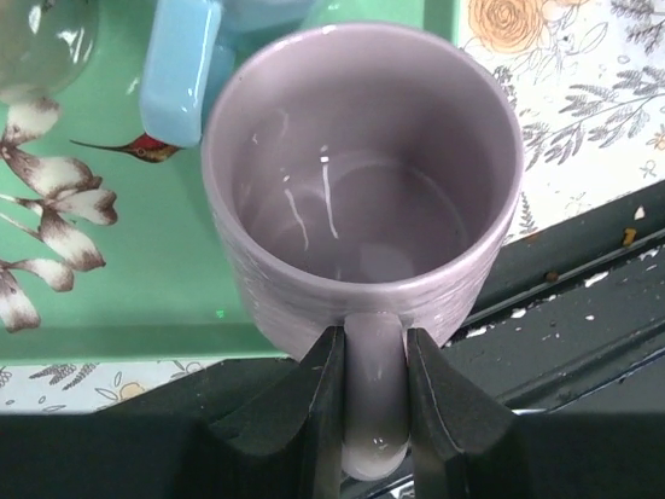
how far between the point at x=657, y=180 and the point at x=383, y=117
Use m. 0.181 m
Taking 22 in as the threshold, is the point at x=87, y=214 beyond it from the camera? no
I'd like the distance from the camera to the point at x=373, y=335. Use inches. 4.9 in
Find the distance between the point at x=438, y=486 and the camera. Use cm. 6.9 cm
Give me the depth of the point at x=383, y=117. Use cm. 18.1 cm
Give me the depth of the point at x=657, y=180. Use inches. 10.5 in
